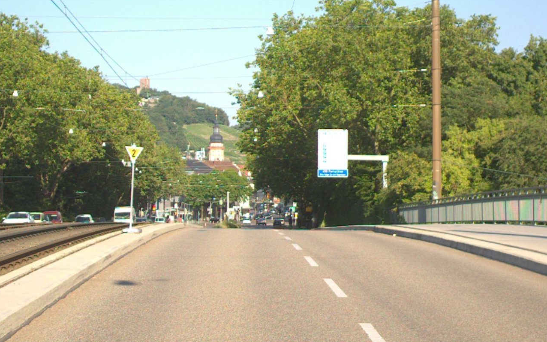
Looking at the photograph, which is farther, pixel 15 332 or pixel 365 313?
pixel 365 313

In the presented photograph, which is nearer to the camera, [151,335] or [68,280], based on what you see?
[151,335]

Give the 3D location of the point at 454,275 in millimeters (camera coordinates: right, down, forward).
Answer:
(2588, 1477, 21024)

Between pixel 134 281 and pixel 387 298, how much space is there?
3.73 meters

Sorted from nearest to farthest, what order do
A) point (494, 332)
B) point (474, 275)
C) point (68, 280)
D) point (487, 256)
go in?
point (494, 332) → point (68, 280) → point (474, 275) → point (487, 256)

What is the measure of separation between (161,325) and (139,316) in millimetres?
880

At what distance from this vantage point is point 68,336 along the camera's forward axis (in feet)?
42.0

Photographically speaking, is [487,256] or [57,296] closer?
[57,296]

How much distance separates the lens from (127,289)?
57.8 feet

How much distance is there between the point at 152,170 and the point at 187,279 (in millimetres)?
13810

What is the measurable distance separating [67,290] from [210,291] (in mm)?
2025

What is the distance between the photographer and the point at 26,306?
13766 millimetres

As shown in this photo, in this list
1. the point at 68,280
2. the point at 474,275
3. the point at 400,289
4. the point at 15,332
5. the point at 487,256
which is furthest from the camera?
the point at 487,256

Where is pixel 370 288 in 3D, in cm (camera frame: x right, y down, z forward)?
(120, 145, 1827)

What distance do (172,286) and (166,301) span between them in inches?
83.1

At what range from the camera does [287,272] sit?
20956 mm

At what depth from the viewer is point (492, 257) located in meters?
26.1

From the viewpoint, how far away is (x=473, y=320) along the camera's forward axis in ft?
48.0

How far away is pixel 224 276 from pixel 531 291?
167 inches

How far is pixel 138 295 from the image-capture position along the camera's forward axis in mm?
16959

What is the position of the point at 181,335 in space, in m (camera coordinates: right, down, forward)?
(-0.81, 1.44, 12.96)

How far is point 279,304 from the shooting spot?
16.1 metres

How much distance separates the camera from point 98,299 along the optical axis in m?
16.2
